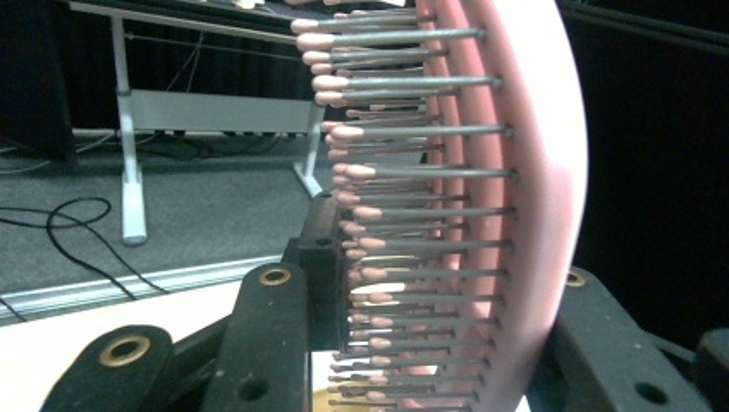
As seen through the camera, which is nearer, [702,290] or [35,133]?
[702,290]

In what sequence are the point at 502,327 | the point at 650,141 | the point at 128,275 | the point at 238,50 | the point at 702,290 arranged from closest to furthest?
1. the point at 502,327
2. the point at 702,290
3. the point at 650,141
4. the point at 128,275
5. the point at 238,50

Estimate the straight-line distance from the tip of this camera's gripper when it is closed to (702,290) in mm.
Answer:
1058

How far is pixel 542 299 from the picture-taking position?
0.06 meters

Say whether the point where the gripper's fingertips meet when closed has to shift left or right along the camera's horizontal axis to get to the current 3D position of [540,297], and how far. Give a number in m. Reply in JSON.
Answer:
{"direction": "right", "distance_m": 0.019}

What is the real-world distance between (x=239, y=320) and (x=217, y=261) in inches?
51.58

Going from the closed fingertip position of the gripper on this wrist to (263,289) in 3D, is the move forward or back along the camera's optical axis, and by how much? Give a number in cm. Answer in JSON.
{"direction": "back", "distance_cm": 4.4}

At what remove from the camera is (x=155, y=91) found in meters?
1.36

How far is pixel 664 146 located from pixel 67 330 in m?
1.16

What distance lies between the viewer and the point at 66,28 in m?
1.29

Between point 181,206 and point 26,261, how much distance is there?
1.603ft

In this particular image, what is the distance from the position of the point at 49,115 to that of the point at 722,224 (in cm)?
188.9

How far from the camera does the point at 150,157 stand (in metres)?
1.69

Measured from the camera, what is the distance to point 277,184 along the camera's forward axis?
1.75 meters

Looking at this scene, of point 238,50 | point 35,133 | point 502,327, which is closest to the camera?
point 502,327

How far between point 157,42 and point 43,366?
144.2 centimetres

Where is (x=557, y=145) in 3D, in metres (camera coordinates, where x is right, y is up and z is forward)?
(0.027, 0.009, 0.053)

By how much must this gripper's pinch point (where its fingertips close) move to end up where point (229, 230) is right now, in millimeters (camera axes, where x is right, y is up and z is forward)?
(-520, -84, 1299)

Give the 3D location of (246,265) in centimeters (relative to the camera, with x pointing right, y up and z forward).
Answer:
(-40.6, -20.2, 128.5)

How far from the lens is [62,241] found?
3.860 ft

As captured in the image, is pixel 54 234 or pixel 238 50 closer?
pixel 54 234

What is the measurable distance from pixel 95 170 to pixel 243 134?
75.7 centimetres

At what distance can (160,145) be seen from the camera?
70.71 inches

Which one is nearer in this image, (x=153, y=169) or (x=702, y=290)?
(x=702, y=290)

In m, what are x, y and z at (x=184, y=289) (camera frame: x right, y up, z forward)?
(-0.552, -0.254, 1.142)

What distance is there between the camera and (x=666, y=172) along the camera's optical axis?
0.89 meters

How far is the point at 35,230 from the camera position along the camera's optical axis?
1186 millimetres
